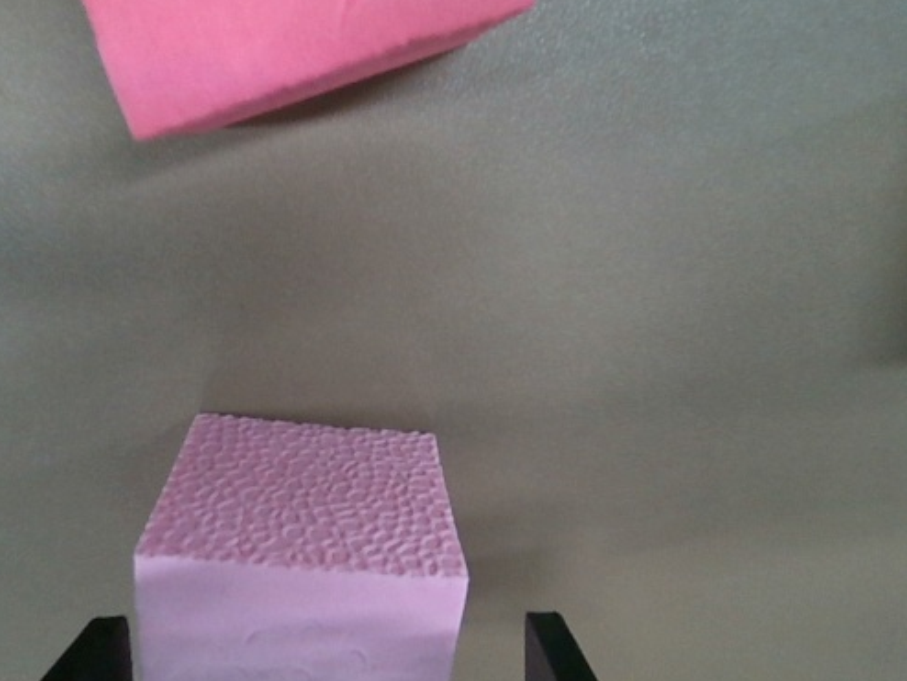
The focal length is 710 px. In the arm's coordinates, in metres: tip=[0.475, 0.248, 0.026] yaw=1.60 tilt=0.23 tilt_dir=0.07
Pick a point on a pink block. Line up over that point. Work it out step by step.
Pink block: pixel (221, 24)
Spot straight below the gripper: (328, 630)
Offset right in the image: about -0.009 m
Offset up in the image: about 0.123 m
Image right, in the arm's axes = (cos(yaw), sin(yaw)) = (cos(1.60), sin(1.60)) = (-0.029, 1.000)
Image up, in the arm's axes = (-sin(yaw), cos(yaw)) = (-1.000, -0.029)
Move = offset right * image right + offset up * image up = -0.009 * (-0.029, 1.000) + 0.123 * (-1.000, -0.029) = (-0.123, -0.013) m
New position = tip + move = (0.475, 0.248) + (-0.123, -0.013) = (0.352, 0.235) m
Distance to move = sqrt((-0.123)^2 + (-0.013)^2) = 0.124 m
Lined up before moving (within 0.02 m)? 0.124 >= 0.02, so no
